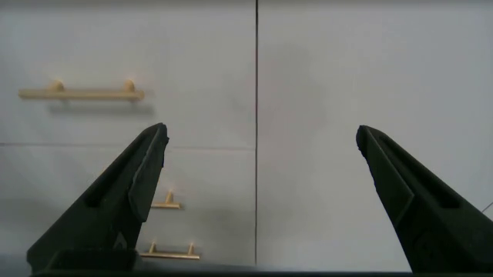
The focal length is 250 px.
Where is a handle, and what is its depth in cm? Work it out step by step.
Location: (55, 92)
Edges: (21, 89), (140, 90)
Span in pixels = sqrt((140 - 21)^2 + (90 - 89)^2) = 119 px
Actual span ≈ 15.9 cm
Distance = focal length * actual span / span in pixels = 250 * 15.9 / 119 = 33.4 cm
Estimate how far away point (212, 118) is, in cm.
36.1
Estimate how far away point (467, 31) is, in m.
0.262
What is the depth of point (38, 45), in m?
0.284
